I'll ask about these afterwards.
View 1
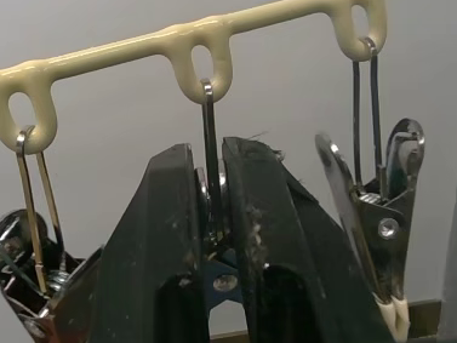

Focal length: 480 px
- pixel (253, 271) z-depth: 6.9 centimeters.
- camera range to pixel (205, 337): 6.9 centimeters.
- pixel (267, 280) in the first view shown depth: 6.8 centimeters.
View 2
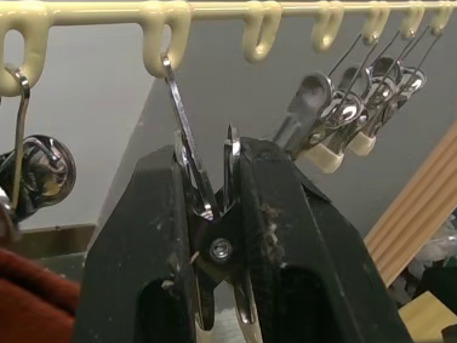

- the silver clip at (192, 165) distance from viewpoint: 9.5 centimeters.
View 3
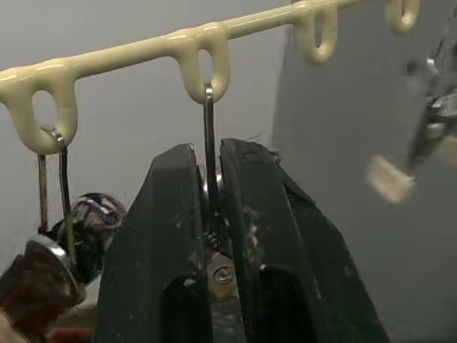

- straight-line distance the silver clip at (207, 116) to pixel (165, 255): 5.9 centimeters.
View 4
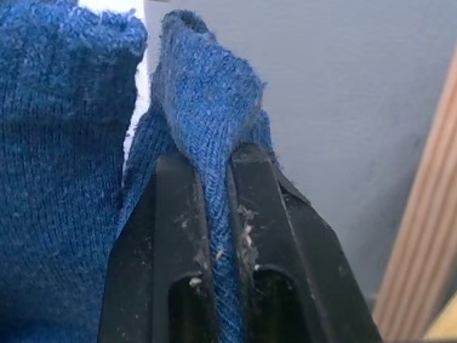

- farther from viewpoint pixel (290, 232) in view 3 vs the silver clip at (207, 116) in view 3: The silver clip at (207, 116) in view 3.
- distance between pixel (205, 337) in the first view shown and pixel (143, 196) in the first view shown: 2.7 centimeters.
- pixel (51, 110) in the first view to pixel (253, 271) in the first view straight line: 7.7 centimeters.
